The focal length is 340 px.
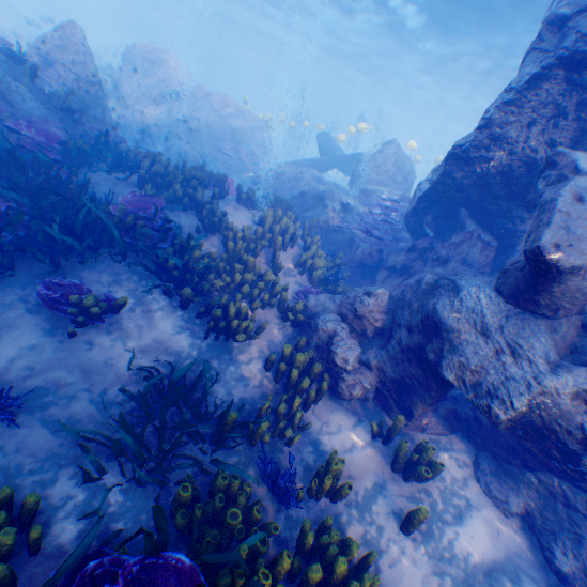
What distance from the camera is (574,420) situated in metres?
4.15

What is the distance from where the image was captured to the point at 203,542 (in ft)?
11.5

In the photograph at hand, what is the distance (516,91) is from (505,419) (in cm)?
553

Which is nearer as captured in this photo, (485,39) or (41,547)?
(41,547)

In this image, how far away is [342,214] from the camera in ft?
36.7

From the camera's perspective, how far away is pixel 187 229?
8264 millimetres

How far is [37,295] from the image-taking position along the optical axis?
537 centimetres

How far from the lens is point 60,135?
289 inches

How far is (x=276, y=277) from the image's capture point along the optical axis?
749cm

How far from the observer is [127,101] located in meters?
20.9

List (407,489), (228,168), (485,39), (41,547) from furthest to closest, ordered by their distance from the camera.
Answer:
(485,39) → (228,168) → (407,489) → (41,547)

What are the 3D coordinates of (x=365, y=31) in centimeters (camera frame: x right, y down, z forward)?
(601, -2187, 2910)

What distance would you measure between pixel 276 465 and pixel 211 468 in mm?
981

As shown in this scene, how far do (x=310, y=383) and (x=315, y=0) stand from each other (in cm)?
3150

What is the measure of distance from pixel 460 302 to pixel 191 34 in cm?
8689

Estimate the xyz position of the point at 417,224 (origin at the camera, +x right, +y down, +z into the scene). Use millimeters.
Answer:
(3196, -1781, 8824)

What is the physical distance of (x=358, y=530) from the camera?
14.9ft

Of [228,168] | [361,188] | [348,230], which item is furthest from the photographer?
[228,168]

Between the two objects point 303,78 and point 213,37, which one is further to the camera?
point 303,78

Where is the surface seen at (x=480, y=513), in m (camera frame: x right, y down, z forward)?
(2.92, 3.44, 5.24)

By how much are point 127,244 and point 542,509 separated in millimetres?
8467

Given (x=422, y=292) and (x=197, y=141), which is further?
(x=197, y=141)

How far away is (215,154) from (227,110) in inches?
196
